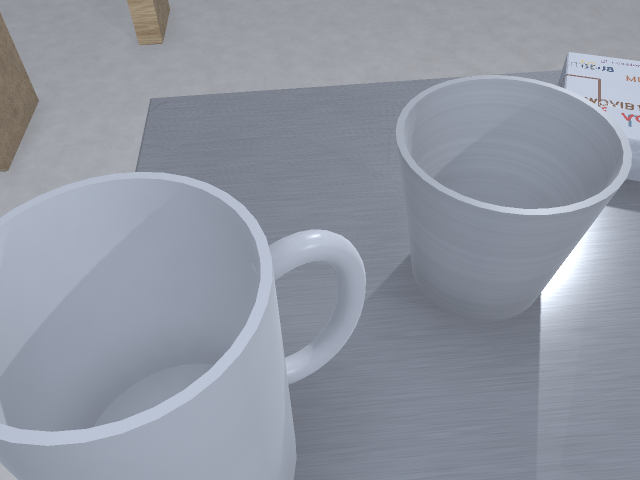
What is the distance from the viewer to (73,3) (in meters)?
2.373

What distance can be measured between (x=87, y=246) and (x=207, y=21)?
7.342ft

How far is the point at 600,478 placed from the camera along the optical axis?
218mm

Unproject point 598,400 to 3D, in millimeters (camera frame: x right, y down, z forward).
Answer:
(114, 66, 239)

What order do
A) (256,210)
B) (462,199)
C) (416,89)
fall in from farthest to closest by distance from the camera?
1. (416,89)
2. (256,210)
3. (462,199)

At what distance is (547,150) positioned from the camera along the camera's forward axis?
26.5cm

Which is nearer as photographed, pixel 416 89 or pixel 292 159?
pixel 292 159

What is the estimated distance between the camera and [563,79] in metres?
0.365

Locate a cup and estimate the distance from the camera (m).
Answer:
(504, 166), 0.282 m

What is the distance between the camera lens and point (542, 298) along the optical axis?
0.903 ft

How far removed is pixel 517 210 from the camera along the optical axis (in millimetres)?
201

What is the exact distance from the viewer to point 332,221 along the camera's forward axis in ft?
1.031

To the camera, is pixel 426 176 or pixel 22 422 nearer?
pixel 22 422

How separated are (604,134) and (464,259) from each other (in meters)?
0.077

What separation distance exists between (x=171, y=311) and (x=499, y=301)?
0.137m

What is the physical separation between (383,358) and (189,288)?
9.3cm

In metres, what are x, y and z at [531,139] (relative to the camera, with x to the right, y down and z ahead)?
(0.097, -0.046, 0.268)

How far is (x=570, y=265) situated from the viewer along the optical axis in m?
0.289
